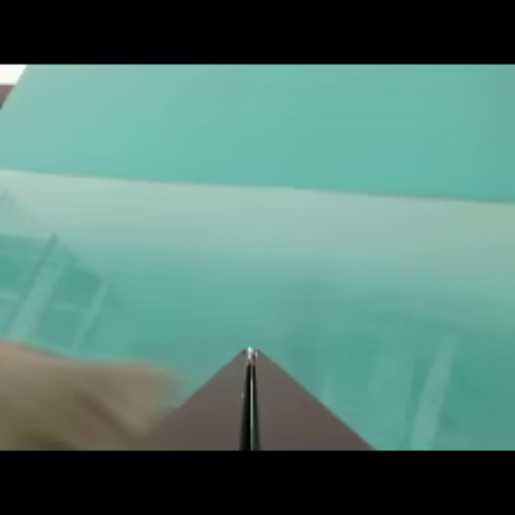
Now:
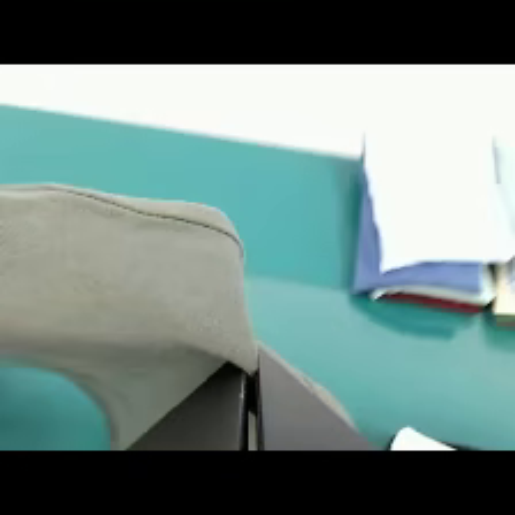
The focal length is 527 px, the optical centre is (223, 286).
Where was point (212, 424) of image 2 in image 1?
on the gripper
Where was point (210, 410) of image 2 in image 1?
on the gripper
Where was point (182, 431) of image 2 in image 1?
on the gripper
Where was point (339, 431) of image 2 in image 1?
on the gripper
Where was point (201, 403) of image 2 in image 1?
on the gripper
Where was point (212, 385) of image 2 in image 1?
on the gripper
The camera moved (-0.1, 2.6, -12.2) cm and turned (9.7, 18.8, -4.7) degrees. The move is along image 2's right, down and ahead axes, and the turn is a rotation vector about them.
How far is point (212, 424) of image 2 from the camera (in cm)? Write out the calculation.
In image 1: it moves with the camera, so can't triangulate
Depth by eye ≈ 11.6 cm
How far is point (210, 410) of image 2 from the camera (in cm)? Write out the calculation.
In image 1: it moves with the camera, so can't triangulate
Depth by eye ≈ 12.2 cm
